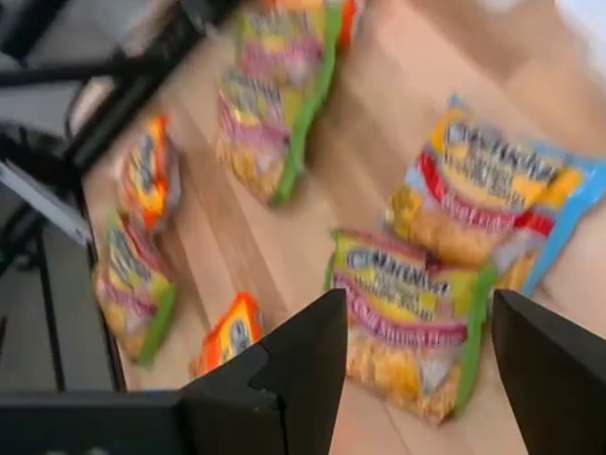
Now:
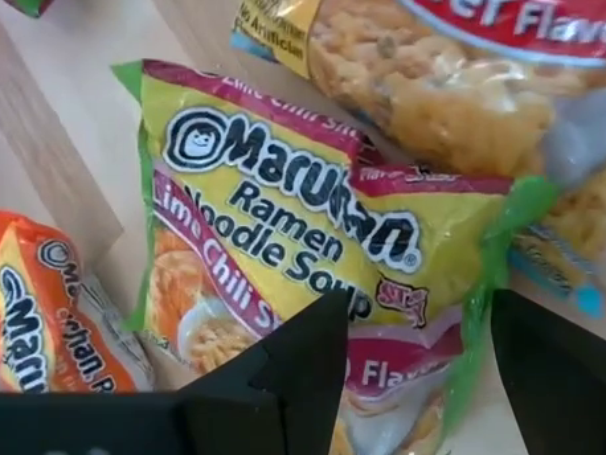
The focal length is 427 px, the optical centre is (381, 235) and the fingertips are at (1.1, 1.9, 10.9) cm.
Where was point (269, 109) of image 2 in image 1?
[389, 246]
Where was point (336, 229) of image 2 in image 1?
[418, 288]
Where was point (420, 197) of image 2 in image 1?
[449, 274]
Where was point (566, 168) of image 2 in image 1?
[499, 267]
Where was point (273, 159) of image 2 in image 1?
[390, 264]
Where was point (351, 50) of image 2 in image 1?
[426, 229]
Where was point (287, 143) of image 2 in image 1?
[397, 258]
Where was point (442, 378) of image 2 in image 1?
[460, 353]
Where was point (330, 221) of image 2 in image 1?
[415, 285]
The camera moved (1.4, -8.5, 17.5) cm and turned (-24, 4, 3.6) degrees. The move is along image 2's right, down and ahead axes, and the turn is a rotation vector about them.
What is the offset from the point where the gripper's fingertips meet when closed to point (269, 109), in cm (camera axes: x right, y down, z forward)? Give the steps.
Match in image 1: (389, 246)
Lens distortion: small
Without the rotation = (389, 246) rotated by (24, -4, -3.6) degrees = (353, 58)
Parallax in x = 353 − 269 = 84 px
Pixels from centre = 353 − 381 = -28 px
Depth = (focal length × move right − pixels from centre × move ahead) ÷ parallax = (427 × 1.4 − (-28) × 17.5) ÷ 84 = (597.8 − (-490)) ÷ 84 = 1087.8 ÷ 84 = 12.9 cm
Right of the camera = (x − centre x) × depth ÷ focal length = (269 − 381) × 12.9 ÷ 427 = -3.4 cm
Down from the camera = (y − centre y) × depth ÷ focal length = (109 − 235) × 12.9 ÷ 427 = -3.8 cm
Offset = (right, down, depth) − fingertips = (-3.4, -3.8, 12.9) − (1.1, 1.9, 10.9) = (-4.5, -5.7, 2.0) cm
Between the fingers? no
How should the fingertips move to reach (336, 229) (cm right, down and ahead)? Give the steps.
Match in image 1: (418, 288)
Lens distortion: small
Without the rotation = (418, 288) rotated by (24, -4, -3.6) degrees = (386, 104)
Parallax in y = 104 − 229 = -125 px
Pixels from centre = 104 − 235 = -131 px
Depth = (focal length × move down − pixels from centre × move ahead) ÷ parallax = (427 × (-8.5) − (-131) × 17.5) ÷ (-125) = (-3629.5 − (-2292.5)) ÷ (-125) = -1337 ÷ (-125) = 10.7 cm
Right of the camera = (x − centre x) × depth ÷ focal length = (336 − 381) × 10.7 ÷ 427 = -1.1 cm
Down from the camera = (y − centre y) × depth ÷ focal length = (229 − 235) × 10.7 ÷ 427 = -0.2 cm
Offset = (right, down, depth) − fingertips = (-1.1, -0.2, 10.7) − (1.1, 1.9, 10.9) = (-2.2, -2.1, -0.2) cm
Between the fingers? no
